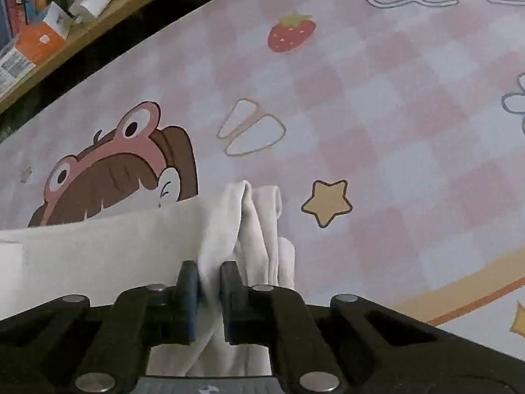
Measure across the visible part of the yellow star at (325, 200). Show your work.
Actual span ≈ 2.4 cm
Endpoints: (306, 213), (347, 188)
Span in pixels = √((347 − 306)² + (213 − 188)²) = 48 px
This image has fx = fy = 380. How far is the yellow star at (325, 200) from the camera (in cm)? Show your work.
Distance = focal length × actual span / span in pixels = 380 × 2.4 / 48 = 19.0 cm
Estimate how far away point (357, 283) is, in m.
0.15
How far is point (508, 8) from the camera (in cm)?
16.1
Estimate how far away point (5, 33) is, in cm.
44.5
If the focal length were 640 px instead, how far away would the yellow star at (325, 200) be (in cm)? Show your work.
Distance = focal length × actual span / span in pixels = 640 × 2.4 / 48 = 32.0 cm
